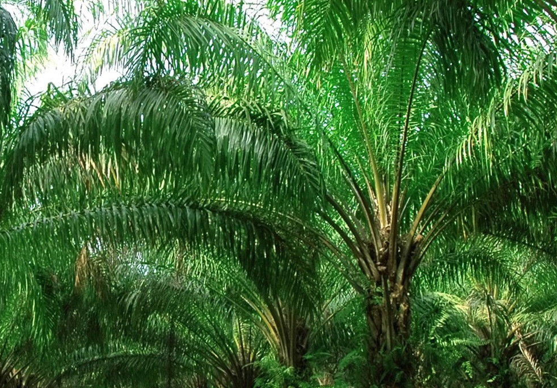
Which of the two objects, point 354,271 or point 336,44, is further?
point 354,271

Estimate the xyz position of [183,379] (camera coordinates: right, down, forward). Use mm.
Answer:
(-2696, 5284, 27934)

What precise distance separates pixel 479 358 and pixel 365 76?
14.7 m

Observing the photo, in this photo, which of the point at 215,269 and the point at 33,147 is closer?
the point at 33,147

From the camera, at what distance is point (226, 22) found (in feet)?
37.6

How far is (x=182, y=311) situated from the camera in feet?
62.1

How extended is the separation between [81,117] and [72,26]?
1916 mm

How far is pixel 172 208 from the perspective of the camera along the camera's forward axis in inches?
459

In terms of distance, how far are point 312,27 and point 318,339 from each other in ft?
34.5

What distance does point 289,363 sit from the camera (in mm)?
17505

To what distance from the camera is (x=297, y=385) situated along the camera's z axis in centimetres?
1650

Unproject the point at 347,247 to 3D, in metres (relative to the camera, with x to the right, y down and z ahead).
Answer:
(0.82, 0.66, 12.40)

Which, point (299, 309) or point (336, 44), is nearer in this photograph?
point (336, 44)

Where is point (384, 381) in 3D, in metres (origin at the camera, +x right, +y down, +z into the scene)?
(1.25, 2.24, 12.02)

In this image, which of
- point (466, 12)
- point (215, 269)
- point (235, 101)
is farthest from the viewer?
point (215, 269)

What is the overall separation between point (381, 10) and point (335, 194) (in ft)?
12.2

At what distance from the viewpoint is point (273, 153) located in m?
9.94

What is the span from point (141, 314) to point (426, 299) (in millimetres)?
5760

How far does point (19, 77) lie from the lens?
45.3ft

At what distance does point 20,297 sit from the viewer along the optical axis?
14449 mm

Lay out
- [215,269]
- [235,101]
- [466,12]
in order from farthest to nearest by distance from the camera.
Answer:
1. [215,269]
2. [235,101]
3. [466,12]

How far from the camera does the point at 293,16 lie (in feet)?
35.5

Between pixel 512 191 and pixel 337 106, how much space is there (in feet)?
7.60
